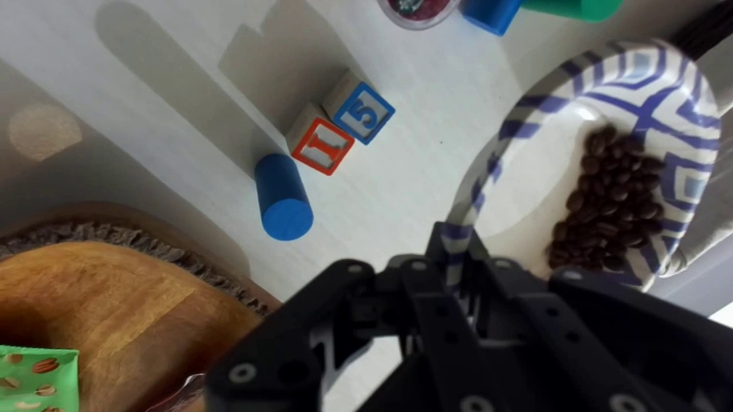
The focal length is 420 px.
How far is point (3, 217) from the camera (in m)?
0.251
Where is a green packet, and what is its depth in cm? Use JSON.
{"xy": [39, 378], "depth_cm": 27.3}
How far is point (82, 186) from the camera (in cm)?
25.6
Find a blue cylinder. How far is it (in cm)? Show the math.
Pixel: (284, 197)
Edges: (258, 201), (305, 192)
Size in the image = √((305 - 258)² + (201 - 192)²) = 48 px
Physical size ≈ 2.7 cm
Depth = focal length · physical size / size in the image = 420 · 2.7 / 48 = 23.6 cm
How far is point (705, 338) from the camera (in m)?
0.095
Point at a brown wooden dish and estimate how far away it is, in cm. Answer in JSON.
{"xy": [109, 274], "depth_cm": 27.2}
